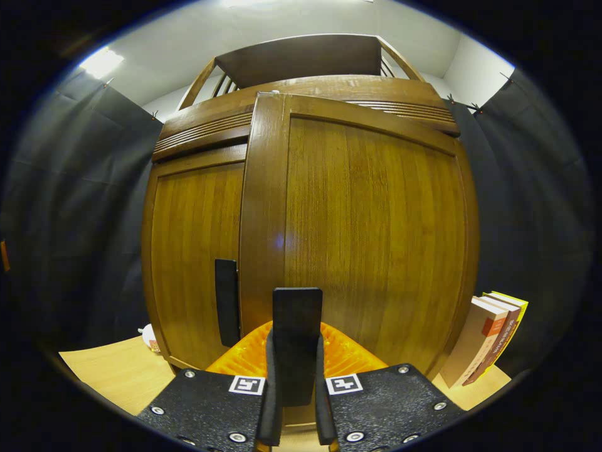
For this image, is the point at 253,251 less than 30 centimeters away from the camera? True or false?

True

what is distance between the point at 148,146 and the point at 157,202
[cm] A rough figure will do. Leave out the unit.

104

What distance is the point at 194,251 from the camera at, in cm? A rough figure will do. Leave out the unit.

29

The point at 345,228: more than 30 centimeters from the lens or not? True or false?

False

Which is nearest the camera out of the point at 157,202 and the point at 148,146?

point at 157,202

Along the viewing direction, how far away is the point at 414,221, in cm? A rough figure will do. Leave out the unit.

17

